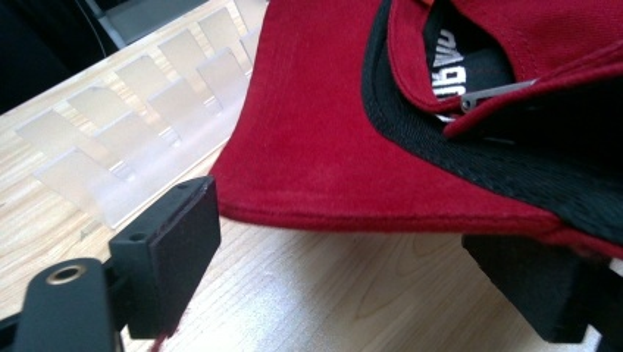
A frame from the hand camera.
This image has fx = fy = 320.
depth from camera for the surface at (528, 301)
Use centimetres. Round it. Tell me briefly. The range from the camera to the surface at (528, 301) is 8 cm.
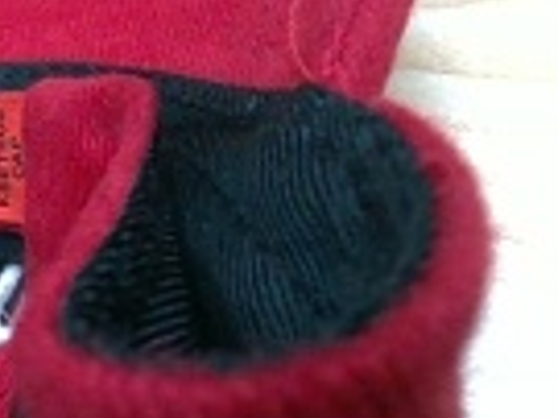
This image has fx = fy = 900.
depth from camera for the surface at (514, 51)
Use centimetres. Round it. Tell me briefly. The range from the camera to the surface at (514, 51) is 16 cm.
